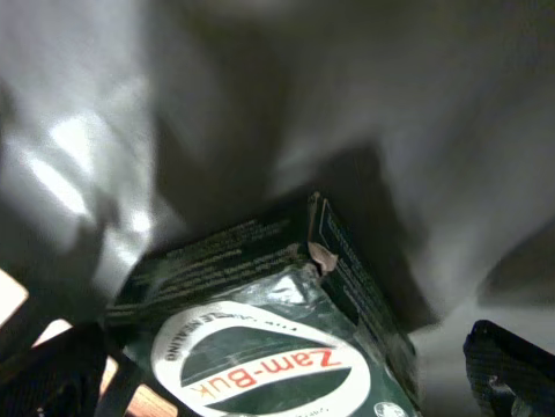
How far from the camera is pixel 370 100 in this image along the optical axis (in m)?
0.076

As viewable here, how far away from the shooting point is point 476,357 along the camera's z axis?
0.279ft

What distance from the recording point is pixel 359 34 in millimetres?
69

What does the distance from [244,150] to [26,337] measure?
74 millimetres

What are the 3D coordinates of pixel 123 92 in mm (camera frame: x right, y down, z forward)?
(-34, -25, 82)

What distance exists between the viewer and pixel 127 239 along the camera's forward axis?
0.108m

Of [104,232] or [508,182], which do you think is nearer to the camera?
[508,182]

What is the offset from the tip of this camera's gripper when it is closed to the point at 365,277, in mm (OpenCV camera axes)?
(23, -16, 1)

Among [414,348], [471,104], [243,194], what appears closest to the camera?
[471,104]

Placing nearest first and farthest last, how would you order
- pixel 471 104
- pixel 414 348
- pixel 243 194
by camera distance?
1. pixel 471 104
2. pixel 243 194
3. pixel 414 348

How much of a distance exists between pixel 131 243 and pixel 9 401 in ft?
0.158

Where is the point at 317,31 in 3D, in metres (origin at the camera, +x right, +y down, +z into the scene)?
(0.007, -0.033, 0.070)

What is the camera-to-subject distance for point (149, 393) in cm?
12.3

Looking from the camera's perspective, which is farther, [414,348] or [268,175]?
[414,348]

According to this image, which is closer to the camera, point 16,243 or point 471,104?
point 471,104

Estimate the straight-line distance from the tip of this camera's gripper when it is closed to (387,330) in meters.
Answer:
0.029

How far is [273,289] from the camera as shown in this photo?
7.7 centimetres

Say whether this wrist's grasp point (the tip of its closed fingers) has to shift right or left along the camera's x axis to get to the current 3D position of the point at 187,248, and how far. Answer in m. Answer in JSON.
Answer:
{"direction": "left", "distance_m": 0.024}

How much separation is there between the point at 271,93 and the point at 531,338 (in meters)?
0.104

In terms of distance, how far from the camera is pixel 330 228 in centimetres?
8.5

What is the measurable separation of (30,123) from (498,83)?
0.336 feet

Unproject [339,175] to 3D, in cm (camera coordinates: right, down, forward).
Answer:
(1.4, -0.8, 8.7)

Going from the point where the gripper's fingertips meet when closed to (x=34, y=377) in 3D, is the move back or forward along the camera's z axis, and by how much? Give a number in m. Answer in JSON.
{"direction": "back", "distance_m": 0.021}

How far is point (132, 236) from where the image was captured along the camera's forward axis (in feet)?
0.353

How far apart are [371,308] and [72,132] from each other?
0.275 ft

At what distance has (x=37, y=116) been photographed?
3.47 inches

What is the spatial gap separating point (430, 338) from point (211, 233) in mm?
75
